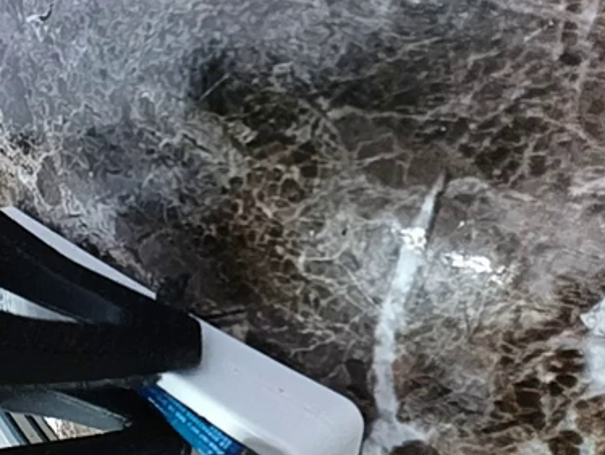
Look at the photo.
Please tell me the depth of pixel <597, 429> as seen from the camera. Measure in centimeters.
about 7.3 centimeters
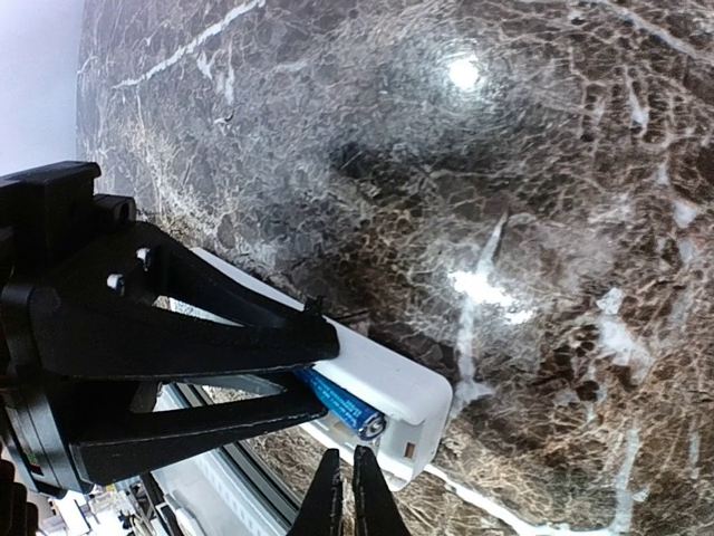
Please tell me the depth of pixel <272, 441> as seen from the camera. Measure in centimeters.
about 18.9 centimeters
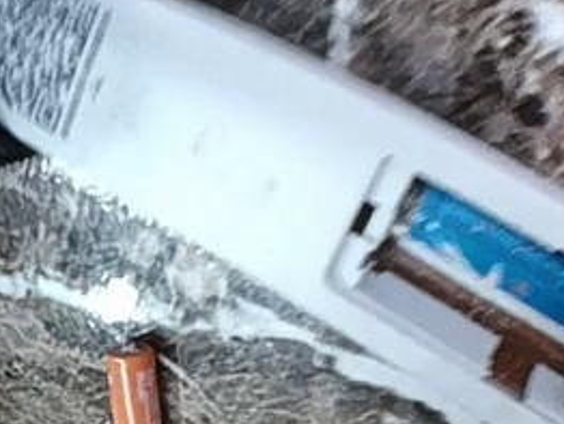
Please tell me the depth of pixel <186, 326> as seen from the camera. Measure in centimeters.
about 15.2 centimeters
